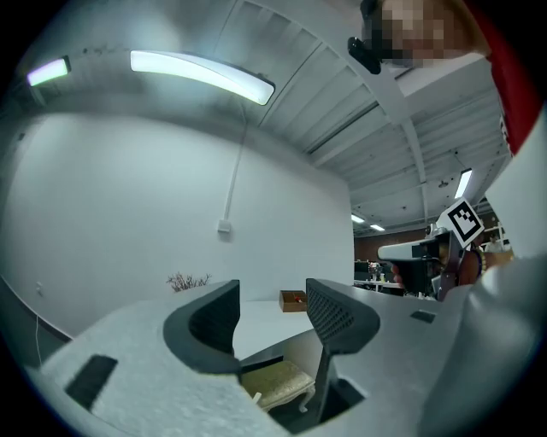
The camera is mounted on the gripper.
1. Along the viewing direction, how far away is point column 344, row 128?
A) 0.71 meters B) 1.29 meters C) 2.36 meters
B
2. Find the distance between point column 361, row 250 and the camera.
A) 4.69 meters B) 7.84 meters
A
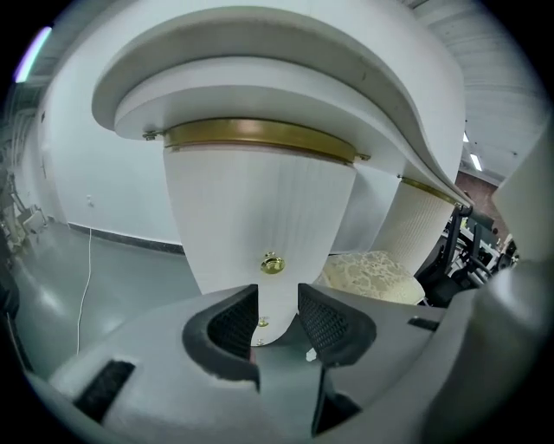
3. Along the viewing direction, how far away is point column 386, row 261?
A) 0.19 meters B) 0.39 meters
B
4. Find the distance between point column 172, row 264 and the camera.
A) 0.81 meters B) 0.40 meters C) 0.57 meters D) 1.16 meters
A
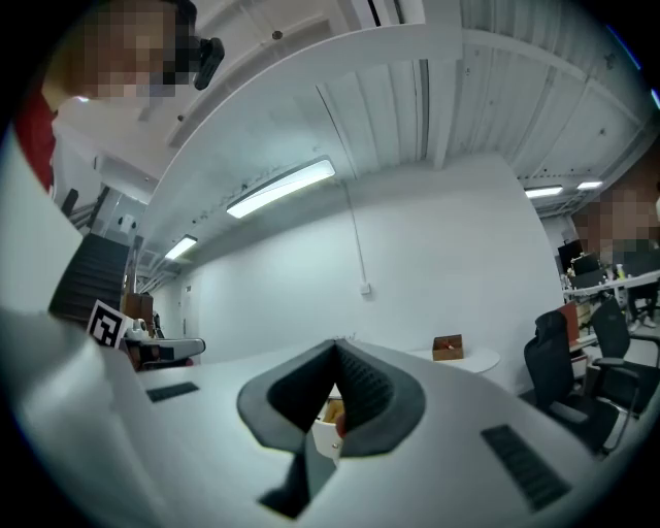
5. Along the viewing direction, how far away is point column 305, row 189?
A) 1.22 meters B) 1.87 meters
B
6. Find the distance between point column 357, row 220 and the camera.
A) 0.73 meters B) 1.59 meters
B
